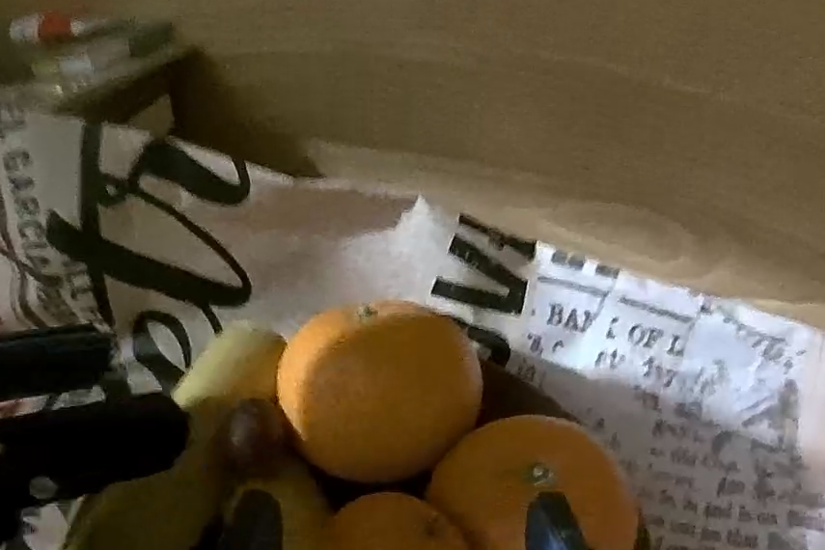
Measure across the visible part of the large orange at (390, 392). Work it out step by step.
Real span ≈ 6.3 cm
Edges: (281, 409), (482, 378)
Apparent span = sqrt((482 - 281)^2 + (409 - 378)^2) = 203 px
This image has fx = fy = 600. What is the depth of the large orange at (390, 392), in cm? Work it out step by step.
Distance from the camera = focal length * real span / apparent span = 600 * 6.3 / 203 = 18.6 cm
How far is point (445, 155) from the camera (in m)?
0.242
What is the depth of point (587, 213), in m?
0.232
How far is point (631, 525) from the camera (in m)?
0.157
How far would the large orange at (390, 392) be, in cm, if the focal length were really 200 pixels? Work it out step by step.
Distance from the camera = focal length * real span / apparent span = 200 * 6.3 / 203 = 6.2 cm
